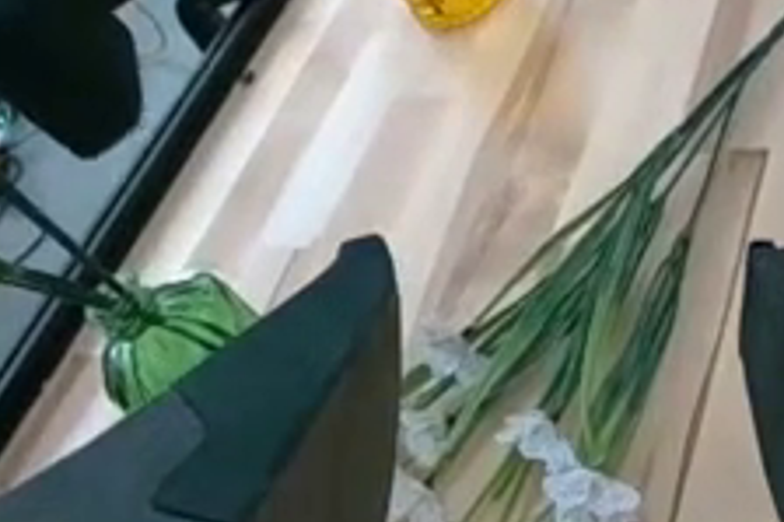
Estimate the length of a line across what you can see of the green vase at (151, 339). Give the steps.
Real size ≈ 6.0 cm
Edges: (106, 375), (226, 283)
Size in pixels = √((226 − 106)² + (375 − 283)²) = 151 px
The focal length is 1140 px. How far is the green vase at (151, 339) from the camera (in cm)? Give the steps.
Distance = focal length × real size / size in pixels = 1140 × 6.0 / 151 = 45.3 cm
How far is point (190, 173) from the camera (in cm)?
65.7
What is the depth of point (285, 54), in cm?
69.9
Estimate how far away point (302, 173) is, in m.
0.601
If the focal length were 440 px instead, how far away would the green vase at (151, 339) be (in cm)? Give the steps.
Distance = focal length × real size / size in pixels = 440 × 6.0 / 151 = 17.5 cm
